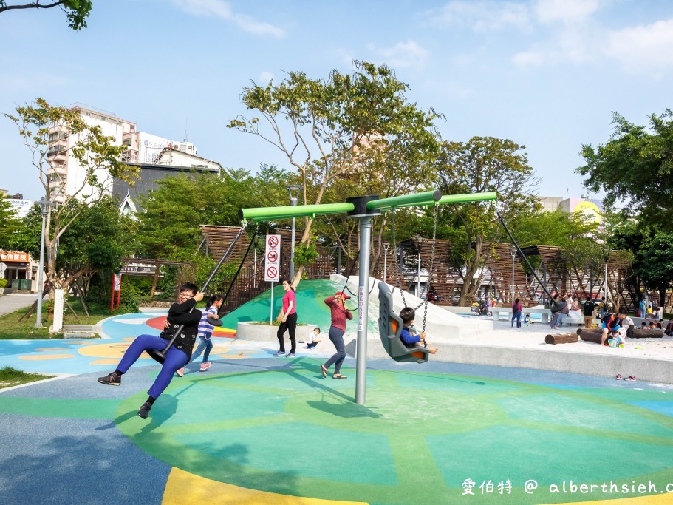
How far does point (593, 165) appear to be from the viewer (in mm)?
24210

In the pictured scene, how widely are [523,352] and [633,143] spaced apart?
11412 mm

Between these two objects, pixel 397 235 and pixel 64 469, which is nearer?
pixel 64 469

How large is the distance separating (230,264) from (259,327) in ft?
32.6

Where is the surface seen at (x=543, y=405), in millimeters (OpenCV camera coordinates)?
(3329, 2461, 9213)

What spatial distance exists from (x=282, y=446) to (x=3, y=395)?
496 cm

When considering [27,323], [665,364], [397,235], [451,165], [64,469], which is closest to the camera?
[64,469]

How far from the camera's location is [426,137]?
2411 centimetres

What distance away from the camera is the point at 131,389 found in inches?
377

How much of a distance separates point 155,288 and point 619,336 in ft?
117

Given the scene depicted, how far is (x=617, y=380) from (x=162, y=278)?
129 feet

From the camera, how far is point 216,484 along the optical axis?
5.24 meters

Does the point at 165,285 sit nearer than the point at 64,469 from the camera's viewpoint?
No

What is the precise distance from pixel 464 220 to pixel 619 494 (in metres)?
35.6

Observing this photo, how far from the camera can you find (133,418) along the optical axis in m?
7.58

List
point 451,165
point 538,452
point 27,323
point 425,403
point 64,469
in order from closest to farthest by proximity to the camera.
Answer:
point 64,469
point 538,452
point 425,403
point 27,323
point 451,165

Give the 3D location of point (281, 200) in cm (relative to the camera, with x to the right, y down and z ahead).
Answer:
(-403, -386, 4215)

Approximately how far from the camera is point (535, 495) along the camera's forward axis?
5.24 metres

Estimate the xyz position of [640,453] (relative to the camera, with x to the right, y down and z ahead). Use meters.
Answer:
(3.52, 2.33, 6.63)

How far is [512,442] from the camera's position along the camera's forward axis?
6.93m

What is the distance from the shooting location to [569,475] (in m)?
5.77

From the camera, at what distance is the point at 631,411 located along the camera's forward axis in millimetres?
9011

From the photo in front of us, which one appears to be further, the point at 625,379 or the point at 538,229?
the point at 538,229
